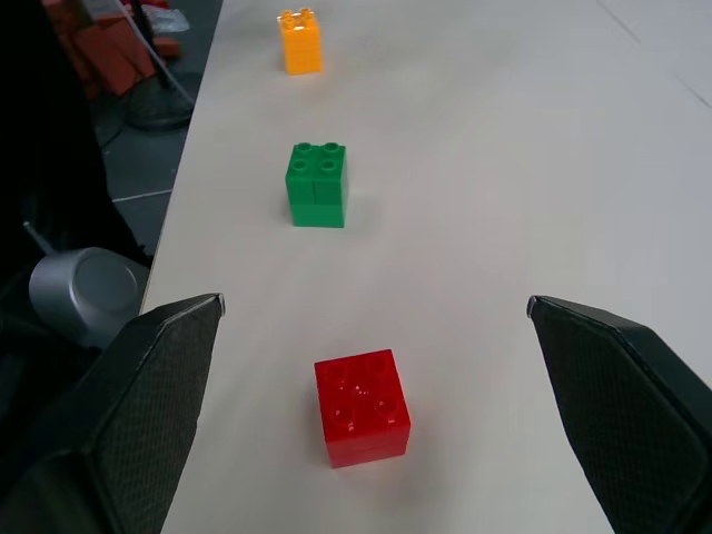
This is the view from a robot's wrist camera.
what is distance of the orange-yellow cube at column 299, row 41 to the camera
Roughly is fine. Approximately 35 centimeters
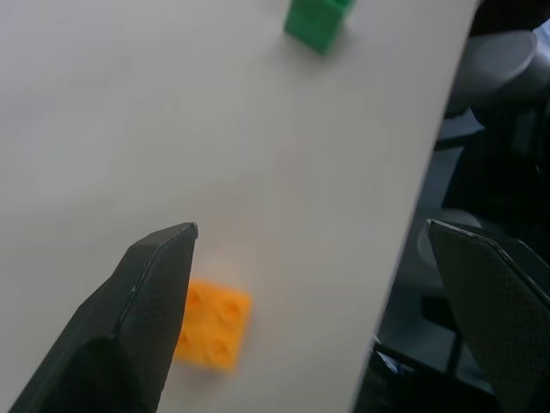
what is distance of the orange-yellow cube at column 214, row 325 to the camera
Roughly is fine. Approximately 13 centimeters
